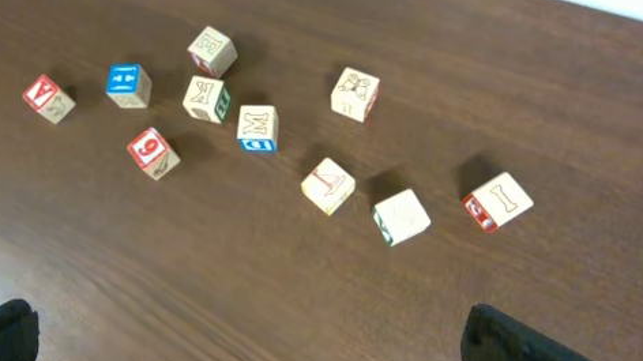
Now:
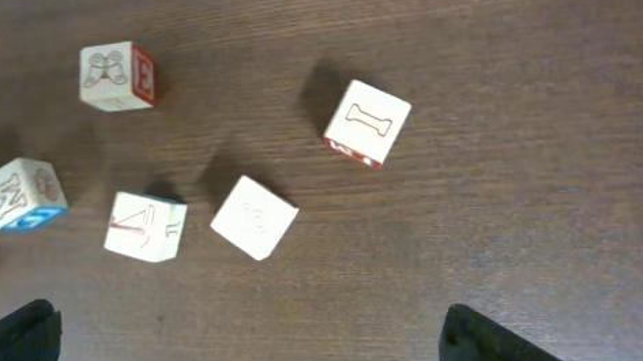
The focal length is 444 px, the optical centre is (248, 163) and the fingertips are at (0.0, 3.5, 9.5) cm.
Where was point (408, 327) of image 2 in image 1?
[457, 335]
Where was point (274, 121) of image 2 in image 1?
[434, 172]
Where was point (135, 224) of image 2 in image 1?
[328, 180]
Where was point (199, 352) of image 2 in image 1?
[314, 280]
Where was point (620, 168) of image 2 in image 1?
out of view
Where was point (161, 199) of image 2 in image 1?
[350, 176]
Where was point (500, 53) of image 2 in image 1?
[602, 208]
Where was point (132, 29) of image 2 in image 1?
[372, 71]
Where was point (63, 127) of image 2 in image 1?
[297, 103]
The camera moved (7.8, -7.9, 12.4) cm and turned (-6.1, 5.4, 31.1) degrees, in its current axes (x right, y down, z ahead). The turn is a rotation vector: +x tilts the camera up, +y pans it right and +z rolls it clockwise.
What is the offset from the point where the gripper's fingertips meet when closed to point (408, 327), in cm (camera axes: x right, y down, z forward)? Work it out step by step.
In image 1: (457, 335)
Lens distortion: small
Corrected for the turn = (457, 335) rotated by (6.1, -5.4, -31.1) degrees = (448, 167)
Disparity in y = 167 − 327 = -160 px
Pixels from centre = 167 − 163 = 4 px
Depth = (focal length × move down − pixels from centre × move ahead) ÷ disparity = (444 × (-7.9) − 4 × 12.4) ÷ (-160) = (-3507.6 − 49.6) ÷ (-160) = -3557.2 ÷ (-160) = 22.2 cm
Right of the camera = (x − centre x) × depth ÷ focal length = (408 − 248) × 22.2 ÷ 444 = 8.0 cm
Down from the camera = (y − centre y) × depth ÷ focal length = (327 − 163) × 22.2 ÷ 444 = 8.2 cm
Offset = (right, down, depth) − fingertips = (8.0, 8.2, 22.2) − (0.0, 3.5, 9.5) = (8.0, 4.7, 12.7) cm
Between the fingers? no
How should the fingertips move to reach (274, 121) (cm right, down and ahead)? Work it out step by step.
In image 1: (434, 172)
Lens distortion: small
Corrected for the turn = (434, 172) rotated by (6.1, -5.4, -31.1) degrees = (357, 42)
Disparity in x = 357 − 274 = 83 px
Pixels from centre = 357 − 248 = 109 px
Depth = (focal length × move right − pixels from centre × move ahead) ÷ disparity = (444 × 7.8 − 109 × 12.4) ÷ 83 = (3463.2 − 1351.6) ÷ 83 = 2111.6 ÷ 83 = 25.4 cm
Right of the camera = (x − centre x) × depth ÷ focal length = (274 − 248) × 25.4 ÷ 444 = 1.5 cm
Down from the camera = (y − centre y) × depth ÷ focal length = (121 − 163) × 25.4 ÷ 444 = -2.4 cm
Offset = (right, down, depth) − fingertips = (1.5, -2.4, 25.4) − (0.0, 3.5, 9.5) = (1.5, -5.9, 15.9) cm
Between the fingers? no
